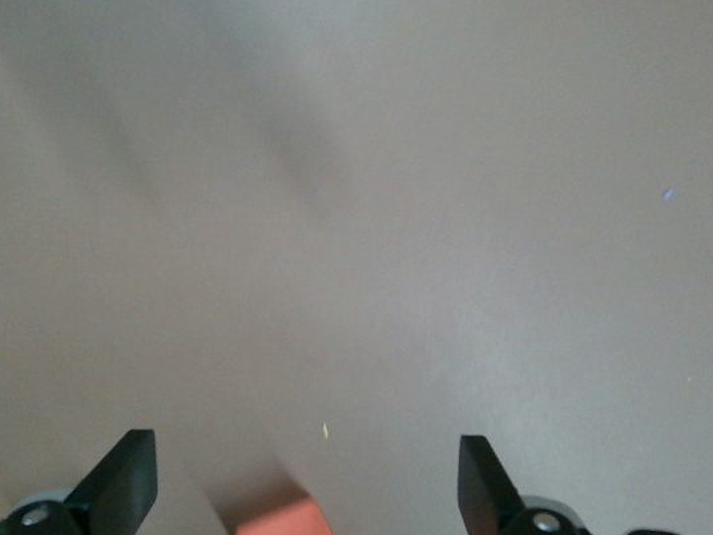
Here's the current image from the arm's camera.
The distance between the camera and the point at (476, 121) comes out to 32 centimetres.
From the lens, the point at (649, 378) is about 36 centimetres away.
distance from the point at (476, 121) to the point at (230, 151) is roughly 15 centimetres
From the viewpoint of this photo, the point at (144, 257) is 33 centimetres away.
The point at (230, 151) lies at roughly 32 centimetres from the camera.
